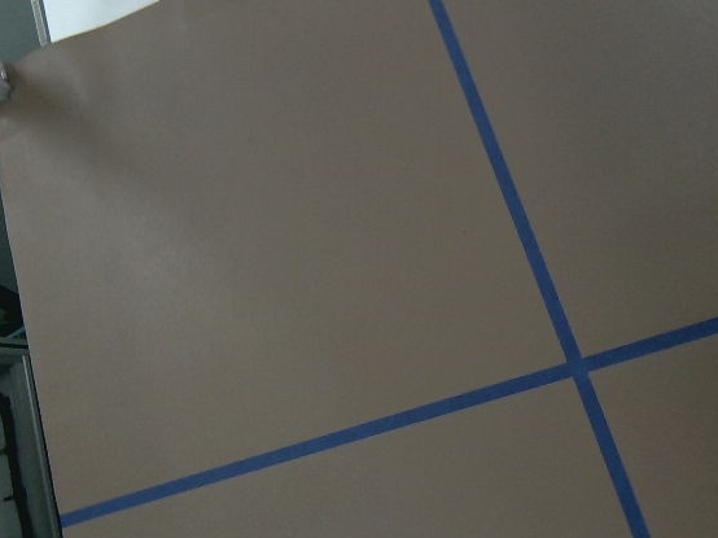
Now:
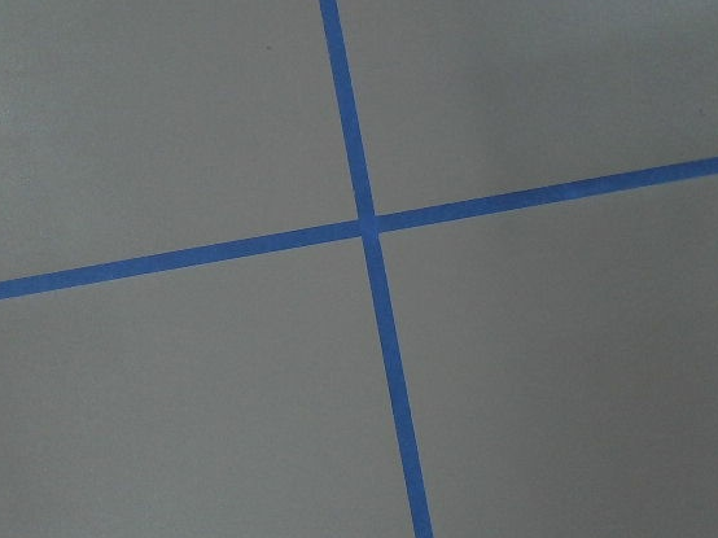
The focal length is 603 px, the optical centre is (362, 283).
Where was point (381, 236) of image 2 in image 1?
[590, 374]
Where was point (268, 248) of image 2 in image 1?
[491, 395]
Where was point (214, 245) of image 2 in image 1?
[445, 398]
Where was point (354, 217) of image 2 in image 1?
[563, 361]
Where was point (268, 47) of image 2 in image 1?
[464, 229]
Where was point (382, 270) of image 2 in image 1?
[595, 403]
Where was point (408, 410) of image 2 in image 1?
[643, 529]
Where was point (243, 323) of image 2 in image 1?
[479, 463]
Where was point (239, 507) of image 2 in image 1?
out of view
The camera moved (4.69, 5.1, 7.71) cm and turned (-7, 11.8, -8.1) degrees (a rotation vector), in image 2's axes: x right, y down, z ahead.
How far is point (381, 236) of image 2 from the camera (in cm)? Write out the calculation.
Match in image 1: (590, 374)
Lens distortion: small
Without the rotation = (590, 374) rotated by (7, -11.8, 8.1) degrees = (446, 318)
Shift in y = 318 - 236 = 82 px
Pixels from centre = 318 - 283 = 35 px
Depth = (focal length * move down - pixels from centre * move ahead) / shift = (603 * 5.1 - 35 * 7.71) / 82 = (3075.3 - 269.85) / 82 = 2805.45 / 82 = 34.2 cm
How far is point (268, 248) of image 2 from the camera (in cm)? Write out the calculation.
Match in image 1: (491, 395)
Lens distortion: small
Without the rotation = (491, 395) rotated by (7, -11.8, 8.1) degrees = (353, 326)
Shift in x = 353 - 268 = 85 px
Pixels from centre = 353 - 362 = -9 px
Depth = (focal length * move right - pixels from centre * move ahead) / shift = (603 * 4.69 - (-9) * 7.71) / 85 = (2828.07 - (-69.39)) / 85 = 2897.46 / 85 = 34.1 cm
